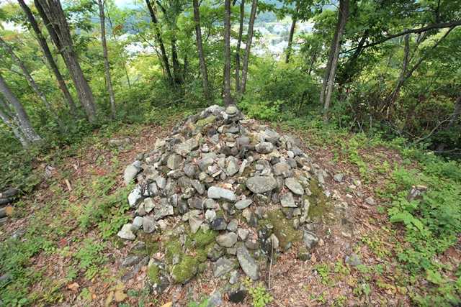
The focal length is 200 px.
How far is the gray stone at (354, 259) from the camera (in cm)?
311.1
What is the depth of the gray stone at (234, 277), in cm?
297.7
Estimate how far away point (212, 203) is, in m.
3.53
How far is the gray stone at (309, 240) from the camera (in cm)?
331.8
